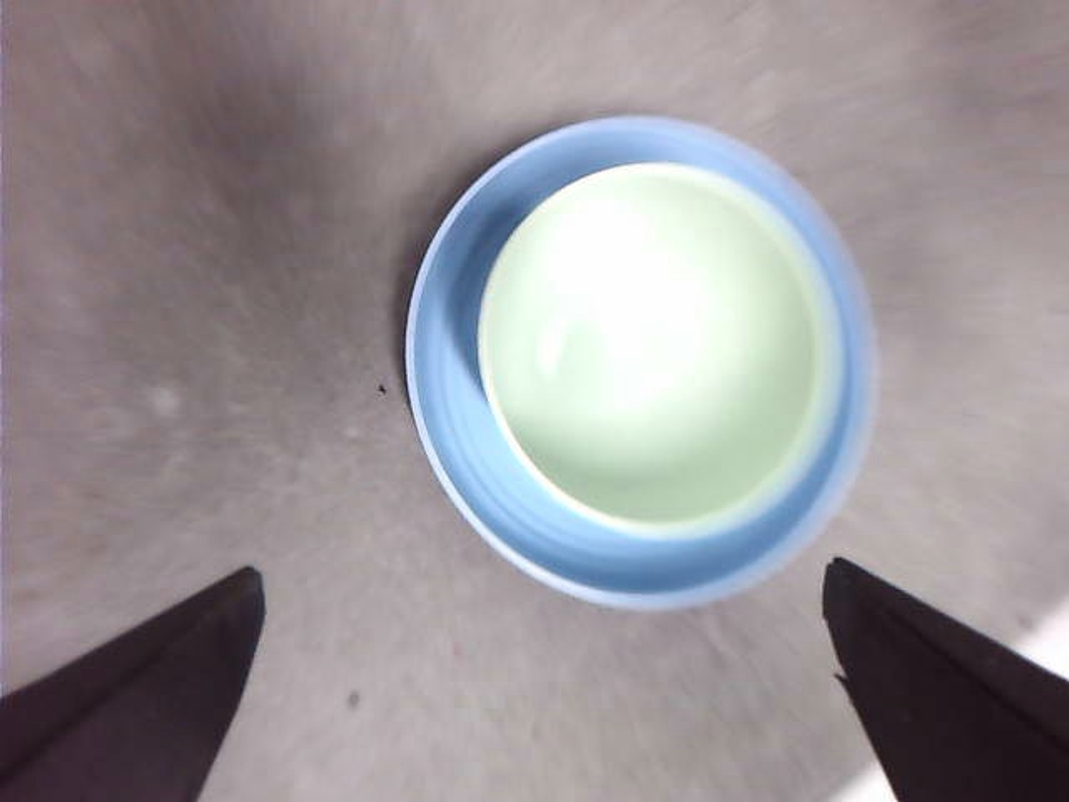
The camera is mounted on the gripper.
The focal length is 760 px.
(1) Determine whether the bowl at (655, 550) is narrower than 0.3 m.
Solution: Yes.
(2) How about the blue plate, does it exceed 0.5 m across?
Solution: No.
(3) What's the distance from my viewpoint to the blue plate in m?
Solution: 0.312 m.
